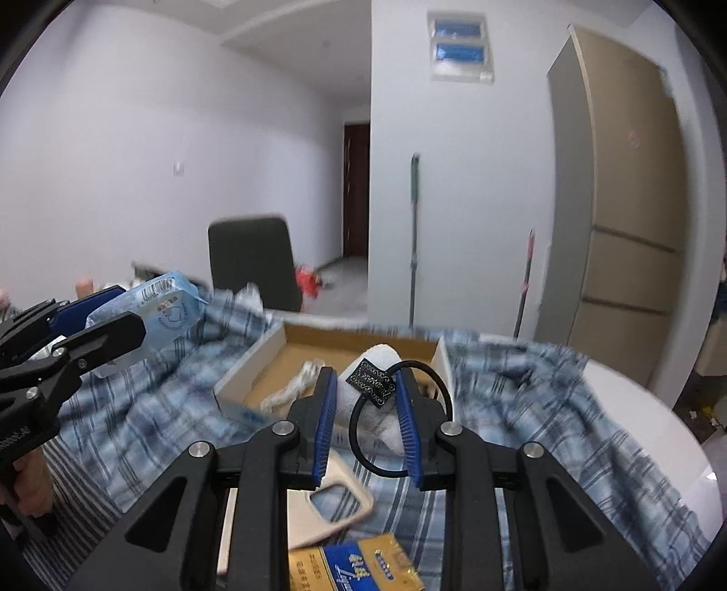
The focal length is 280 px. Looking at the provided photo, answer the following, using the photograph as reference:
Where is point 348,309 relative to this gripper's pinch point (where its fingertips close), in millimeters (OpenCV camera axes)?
(-128, 19, 2501)

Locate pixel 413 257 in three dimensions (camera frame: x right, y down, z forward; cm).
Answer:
(25.7, -23.1, 138.1)

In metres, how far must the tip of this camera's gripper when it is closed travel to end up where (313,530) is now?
0.14

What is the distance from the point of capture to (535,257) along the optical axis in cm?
118.7

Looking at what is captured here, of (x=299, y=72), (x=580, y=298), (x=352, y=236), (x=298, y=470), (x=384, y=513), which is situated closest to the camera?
(x=298, y=470)

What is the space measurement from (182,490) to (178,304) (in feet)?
0.32

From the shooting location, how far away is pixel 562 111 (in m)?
0.76

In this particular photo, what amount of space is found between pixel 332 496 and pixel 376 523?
0.151 ft

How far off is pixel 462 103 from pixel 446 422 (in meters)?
1.49

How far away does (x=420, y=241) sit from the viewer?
53.78 inches

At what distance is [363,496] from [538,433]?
0.606 feet

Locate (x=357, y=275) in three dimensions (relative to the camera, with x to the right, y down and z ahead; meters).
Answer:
(-0.057, -0.376, 3.663)

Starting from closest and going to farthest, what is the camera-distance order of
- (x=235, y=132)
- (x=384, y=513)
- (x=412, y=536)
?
(x=412, y=536) < (x=384, y=513) < (x=235, y=132)

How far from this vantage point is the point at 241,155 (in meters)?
1.99

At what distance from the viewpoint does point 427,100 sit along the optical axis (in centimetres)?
110.3

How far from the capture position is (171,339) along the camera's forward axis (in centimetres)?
12.1

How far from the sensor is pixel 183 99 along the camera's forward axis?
1.24 metres

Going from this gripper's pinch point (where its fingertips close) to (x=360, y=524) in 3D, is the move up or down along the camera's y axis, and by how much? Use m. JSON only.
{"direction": "down", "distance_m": 0.138}

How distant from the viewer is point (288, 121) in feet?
8.11

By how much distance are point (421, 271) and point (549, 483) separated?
4.585 feet

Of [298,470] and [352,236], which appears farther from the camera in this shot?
[352,236]

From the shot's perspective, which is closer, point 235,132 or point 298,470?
point 298,470

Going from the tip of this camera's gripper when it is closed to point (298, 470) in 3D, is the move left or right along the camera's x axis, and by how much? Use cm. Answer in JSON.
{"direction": "left", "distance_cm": 1.9}

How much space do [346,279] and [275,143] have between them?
1.84 meters

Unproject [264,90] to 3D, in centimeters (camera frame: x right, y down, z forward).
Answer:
(-93.6, -204.6, 198.2)

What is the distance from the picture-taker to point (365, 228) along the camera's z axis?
4185 millimetres

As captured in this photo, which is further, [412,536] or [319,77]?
[319,77]
